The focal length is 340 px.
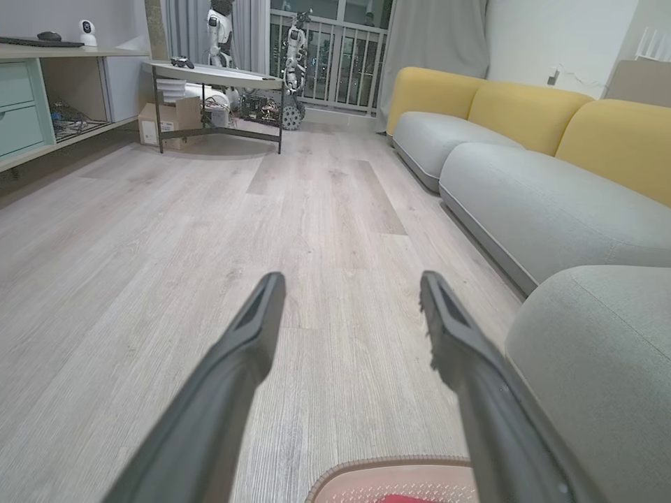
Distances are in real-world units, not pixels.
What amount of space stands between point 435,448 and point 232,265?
0.762 meters

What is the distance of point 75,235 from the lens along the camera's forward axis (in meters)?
1.153

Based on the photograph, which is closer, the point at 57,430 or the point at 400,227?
the point at 57,430

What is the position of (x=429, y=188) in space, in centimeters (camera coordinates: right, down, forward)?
(55.1, -37.4, 196.6)

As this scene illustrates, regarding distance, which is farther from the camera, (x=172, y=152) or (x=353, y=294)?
(x=172, y=152)

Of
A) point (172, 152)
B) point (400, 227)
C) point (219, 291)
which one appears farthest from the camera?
point (172, 152)

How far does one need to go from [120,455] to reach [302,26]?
323.3cm

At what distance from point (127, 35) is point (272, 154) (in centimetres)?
131.8

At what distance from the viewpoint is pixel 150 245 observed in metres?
1.143

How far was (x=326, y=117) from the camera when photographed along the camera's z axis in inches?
140.24

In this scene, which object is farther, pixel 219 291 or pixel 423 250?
pixel 423 250

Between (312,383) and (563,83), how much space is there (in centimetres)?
248.2

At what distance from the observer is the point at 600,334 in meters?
0.496

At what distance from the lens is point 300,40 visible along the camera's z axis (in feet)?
9.387

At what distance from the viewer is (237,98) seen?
313.1cm

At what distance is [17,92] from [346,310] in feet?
4.416

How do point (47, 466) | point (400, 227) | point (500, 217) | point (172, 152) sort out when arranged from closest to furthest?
point (47, 466) → point (500, 217) → point (400, 227) → point (172, 152)

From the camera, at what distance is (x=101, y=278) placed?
0.972 meters

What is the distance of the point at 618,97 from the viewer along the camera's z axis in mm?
1671

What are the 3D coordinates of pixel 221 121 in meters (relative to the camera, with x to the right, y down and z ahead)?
(-0.873, -1.007, 2.655)

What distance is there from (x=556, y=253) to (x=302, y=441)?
818 mm

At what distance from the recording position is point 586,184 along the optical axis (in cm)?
113.9

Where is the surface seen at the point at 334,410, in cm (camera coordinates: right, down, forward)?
(-0.2, 31.7, 69.1)
